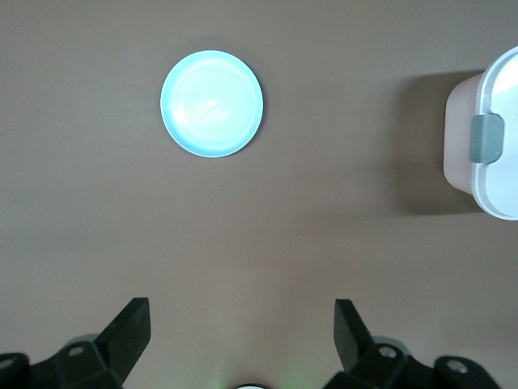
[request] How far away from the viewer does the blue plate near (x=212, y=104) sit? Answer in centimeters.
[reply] 57.5
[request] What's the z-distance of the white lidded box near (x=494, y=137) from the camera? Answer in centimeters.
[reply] 41.9
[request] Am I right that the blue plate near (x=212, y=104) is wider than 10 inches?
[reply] no
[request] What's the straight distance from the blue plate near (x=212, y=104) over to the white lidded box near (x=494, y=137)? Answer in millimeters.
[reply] 442
